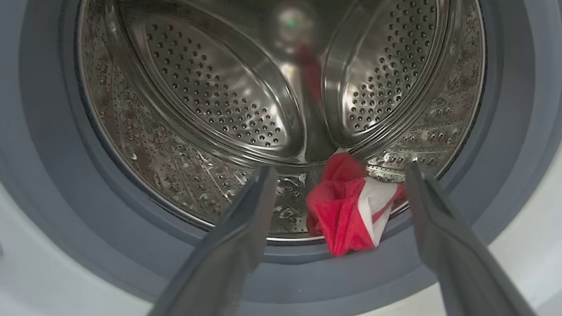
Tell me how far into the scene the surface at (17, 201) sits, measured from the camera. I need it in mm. ~208 mm
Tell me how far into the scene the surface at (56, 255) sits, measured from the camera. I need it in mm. ~234 mm
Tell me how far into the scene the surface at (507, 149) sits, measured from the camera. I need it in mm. ~202 mm
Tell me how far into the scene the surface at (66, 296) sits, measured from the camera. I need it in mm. ~260 mm
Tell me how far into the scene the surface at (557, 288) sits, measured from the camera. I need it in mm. ~222 mm
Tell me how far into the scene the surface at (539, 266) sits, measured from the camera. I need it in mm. ~231 mm
